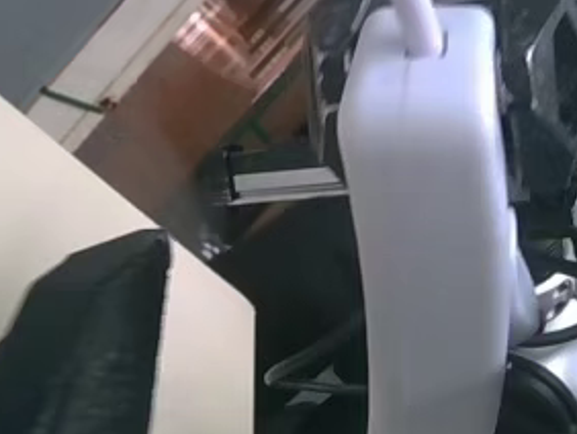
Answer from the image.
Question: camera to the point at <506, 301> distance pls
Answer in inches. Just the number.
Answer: 3.3

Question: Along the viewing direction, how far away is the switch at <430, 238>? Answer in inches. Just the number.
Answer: 3.1

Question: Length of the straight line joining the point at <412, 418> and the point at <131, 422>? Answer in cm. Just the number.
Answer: 3.1

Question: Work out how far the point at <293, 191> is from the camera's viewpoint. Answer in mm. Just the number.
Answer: 177

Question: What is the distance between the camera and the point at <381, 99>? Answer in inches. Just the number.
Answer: 3.1

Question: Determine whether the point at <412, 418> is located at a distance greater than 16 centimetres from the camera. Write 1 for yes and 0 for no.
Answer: 0

